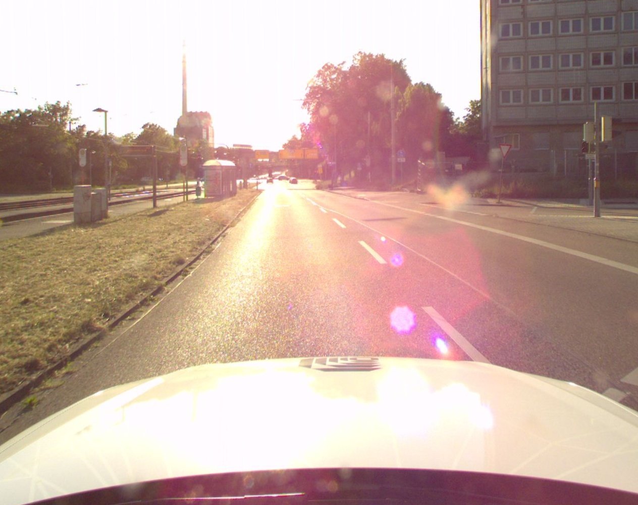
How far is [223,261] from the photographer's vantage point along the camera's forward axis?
914cm

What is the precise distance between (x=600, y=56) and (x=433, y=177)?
16.1 m

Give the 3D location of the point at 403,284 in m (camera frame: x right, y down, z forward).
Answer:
(1.14, 0.40, 6.73)

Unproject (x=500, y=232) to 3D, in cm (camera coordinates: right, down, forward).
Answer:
(435, -49, 1165)

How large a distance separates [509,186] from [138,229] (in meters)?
18.9

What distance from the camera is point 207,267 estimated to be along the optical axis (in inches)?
344

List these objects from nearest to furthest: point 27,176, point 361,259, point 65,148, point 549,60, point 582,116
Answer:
point 361,259
point 582,116
point 549,60
point 27,176
point 65,148

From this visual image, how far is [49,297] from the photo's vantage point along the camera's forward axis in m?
6.32

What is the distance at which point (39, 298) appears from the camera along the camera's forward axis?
20.4 ft

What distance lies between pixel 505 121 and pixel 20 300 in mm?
38730

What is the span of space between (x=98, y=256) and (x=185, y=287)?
3.86 meters

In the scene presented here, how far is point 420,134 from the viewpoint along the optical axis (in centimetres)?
4311

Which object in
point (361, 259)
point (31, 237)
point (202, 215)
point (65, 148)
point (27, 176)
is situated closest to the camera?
point (361, 259)

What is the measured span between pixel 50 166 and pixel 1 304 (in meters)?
81.7

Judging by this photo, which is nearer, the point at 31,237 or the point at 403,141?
the point at 31,237

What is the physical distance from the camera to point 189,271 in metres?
8.28

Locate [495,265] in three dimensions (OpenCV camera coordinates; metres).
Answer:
(2.82, 0.18, 7.85)

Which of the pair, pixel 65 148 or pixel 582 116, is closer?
pixel 582 116

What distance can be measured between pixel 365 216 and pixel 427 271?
10.2m

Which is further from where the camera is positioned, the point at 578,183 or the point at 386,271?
the point at 578,183

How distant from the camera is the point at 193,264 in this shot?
29.3ft

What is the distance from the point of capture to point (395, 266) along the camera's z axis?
806cm

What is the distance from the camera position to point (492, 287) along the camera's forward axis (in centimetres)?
637
